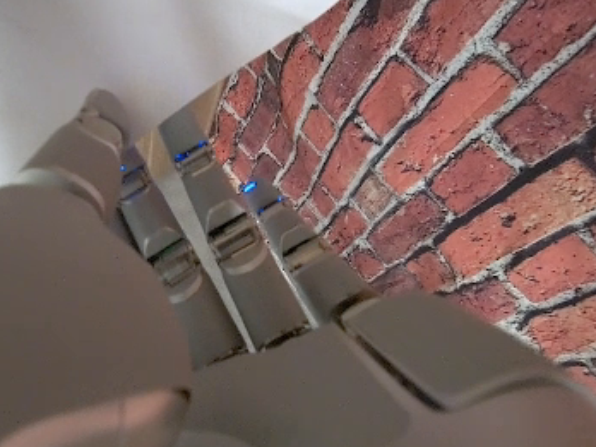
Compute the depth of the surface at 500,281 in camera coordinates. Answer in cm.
Looks like 56.9 cm.

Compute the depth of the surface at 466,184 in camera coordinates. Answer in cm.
Looks like 55.0 cm.

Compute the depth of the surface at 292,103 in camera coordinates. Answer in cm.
Looks like 69.5 cm.

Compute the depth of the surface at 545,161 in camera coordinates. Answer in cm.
Looks like 48.9 cm.

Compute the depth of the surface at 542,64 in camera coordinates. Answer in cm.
Looks like 45.5 cm.

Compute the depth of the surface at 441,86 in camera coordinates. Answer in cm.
Looks like 52.1 cm.

